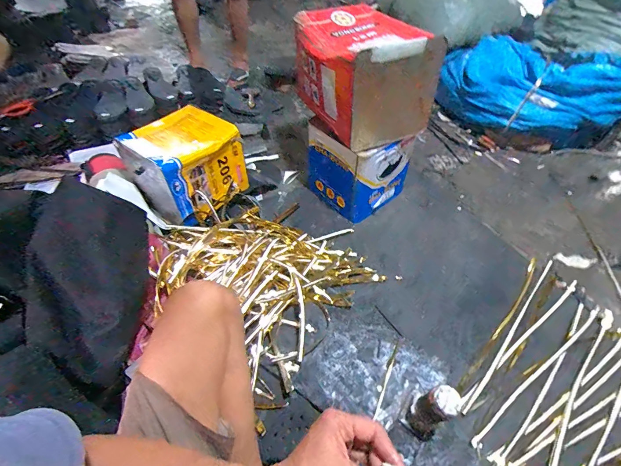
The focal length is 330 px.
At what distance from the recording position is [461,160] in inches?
47.11

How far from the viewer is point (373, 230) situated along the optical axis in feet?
3.305

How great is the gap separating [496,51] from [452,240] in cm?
74.9

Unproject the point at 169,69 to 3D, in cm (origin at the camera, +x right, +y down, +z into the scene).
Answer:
(-81.9, -95.3, 190.5)

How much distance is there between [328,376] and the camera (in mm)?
737

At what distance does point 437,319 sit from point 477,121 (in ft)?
2.761

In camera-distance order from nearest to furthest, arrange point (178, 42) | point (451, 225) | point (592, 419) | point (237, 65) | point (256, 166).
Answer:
point (592, 419) → point (451, 225) → point (256, 166) → point (237, 65) → point (178, 42)

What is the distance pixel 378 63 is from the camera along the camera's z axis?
2.284ft

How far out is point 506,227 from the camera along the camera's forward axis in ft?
3.283

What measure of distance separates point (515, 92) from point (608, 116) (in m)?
0.316

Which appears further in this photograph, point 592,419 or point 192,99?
point 192,99

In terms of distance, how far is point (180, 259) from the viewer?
2.747ft

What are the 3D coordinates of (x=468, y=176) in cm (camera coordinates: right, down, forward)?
(55.0, -19.6, 114.1)

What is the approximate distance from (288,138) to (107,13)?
1.755m

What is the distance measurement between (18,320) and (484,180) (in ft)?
4.408

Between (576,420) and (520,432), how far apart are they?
12.0 centimetres

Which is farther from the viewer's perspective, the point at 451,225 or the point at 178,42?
the point at 178,42

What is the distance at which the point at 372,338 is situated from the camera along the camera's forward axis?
78.3cm

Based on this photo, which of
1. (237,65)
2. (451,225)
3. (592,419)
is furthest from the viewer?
(237,65)

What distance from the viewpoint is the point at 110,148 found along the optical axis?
1.048 m

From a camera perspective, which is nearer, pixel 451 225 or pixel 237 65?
pixel 451 225

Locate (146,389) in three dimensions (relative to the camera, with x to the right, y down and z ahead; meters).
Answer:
(-0.211, 0.202, 0.421)

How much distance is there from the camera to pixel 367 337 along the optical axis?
78.4 centimetres
